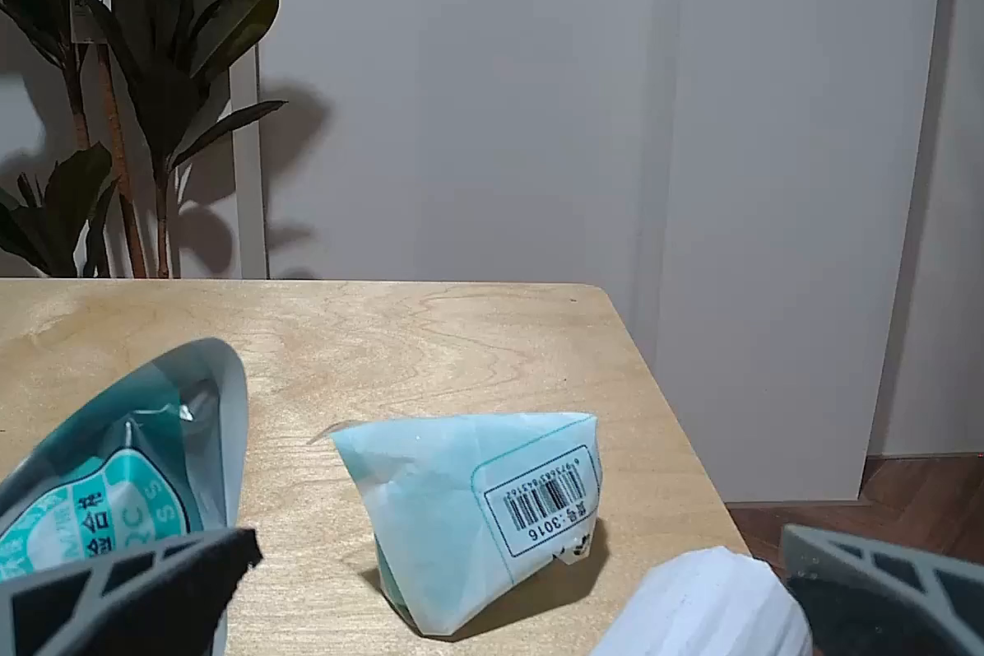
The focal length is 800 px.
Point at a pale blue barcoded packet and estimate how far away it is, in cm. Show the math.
Pixel: (469, 499)
Edge pixels: (374, 533), (598, 508)
Span in the image = √((598 − 374)² + (533 − 508)²) = 225 px
True span ≈ 6.4 cm
Depth = focal length × true span ÷ span in the image = 800 × 6.4 ÷ 225 = 22.8 cm
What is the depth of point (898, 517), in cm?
164.3
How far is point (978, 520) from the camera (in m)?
1.629
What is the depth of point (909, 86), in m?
1.459
